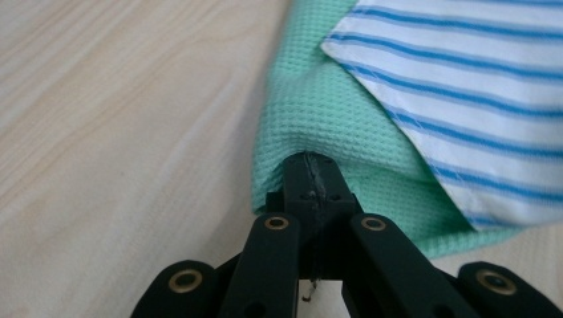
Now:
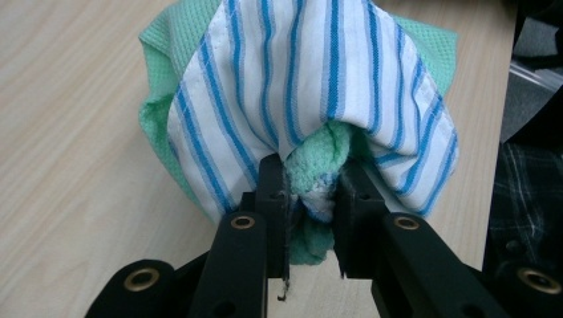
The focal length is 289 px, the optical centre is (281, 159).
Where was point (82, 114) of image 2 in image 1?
[63, 59]
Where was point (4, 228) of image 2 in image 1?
out of view
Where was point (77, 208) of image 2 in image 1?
[31, 208]
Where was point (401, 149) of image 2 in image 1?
moved
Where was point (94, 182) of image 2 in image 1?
[65, 166]
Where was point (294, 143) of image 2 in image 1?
moved
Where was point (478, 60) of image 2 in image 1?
out of view
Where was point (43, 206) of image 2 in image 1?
out of view
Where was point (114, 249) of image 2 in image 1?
[81, 287]
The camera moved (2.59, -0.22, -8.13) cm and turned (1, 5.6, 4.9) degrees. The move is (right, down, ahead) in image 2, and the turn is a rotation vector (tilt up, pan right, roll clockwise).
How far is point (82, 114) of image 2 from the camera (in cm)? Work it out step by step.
Same point in image 1: (63, 59)
Lens distortion: small
Corrected for the turn = (63, 59) rotated by (-1, -5.6, -4.9) degrees = (8, 78)
Disparity in x = 8 - 82 = -74 px
Pixels from centre = 8 - 281 = -273 px
Depth = (focal length * move right - pixels from centre * move ahead) / disparity = (289 * 2.59 - (-273) * (-8.13)) / (-74) = (748.51 - 2219.49) / (-74) = -1470.98 / (-74) = 19.9 cm
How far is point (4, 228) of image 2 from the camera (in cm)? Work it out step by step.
Same point in image 1: out of view, so can't triangulate
Depth by eye: about 16.8 cm
